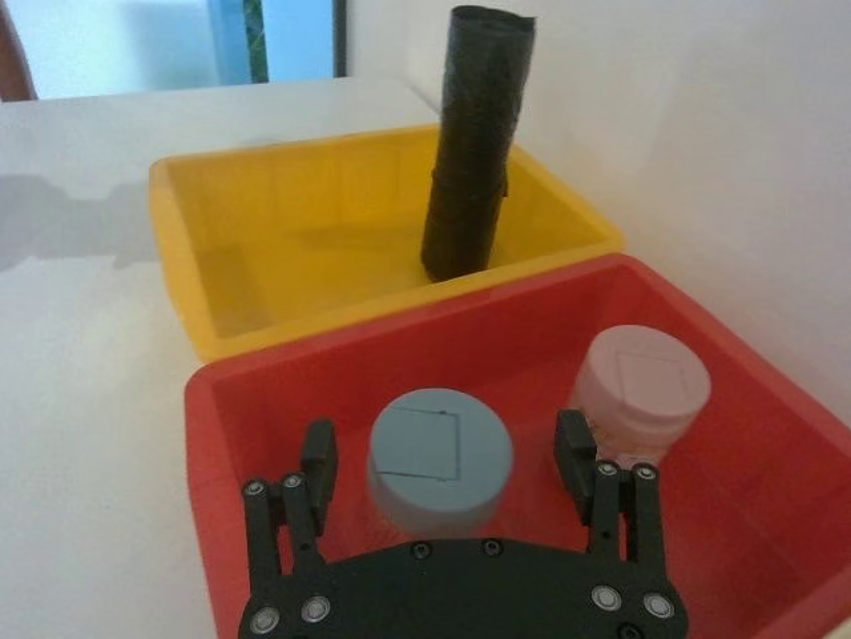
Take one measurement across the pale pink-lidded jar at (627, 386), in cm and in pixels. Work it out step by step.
Real size ≈ 4.7 cm
Opposite edges: (586, 355), (684, 430)
Size in the image = √((684 − 586)² + (430 − 355)²) = 123 px
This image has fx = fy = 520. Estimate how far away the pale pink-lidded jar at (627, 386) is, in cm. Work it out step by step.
Distance from the camera = focal length × real size ÷ size in the image = 520 × 4.7 ÷ 123 = 19.9 cm
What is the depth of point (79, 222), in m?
0.374
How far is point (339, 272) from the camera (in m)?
0.361
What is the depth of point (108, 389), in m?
0.279
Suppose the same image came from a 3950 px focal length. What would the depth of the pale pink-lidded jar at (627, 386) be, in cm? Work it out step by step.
Distance from the camera = focal length × real size ÷ size in the image = 3950 × 4.7 ÷ 123 = 150.9 cm
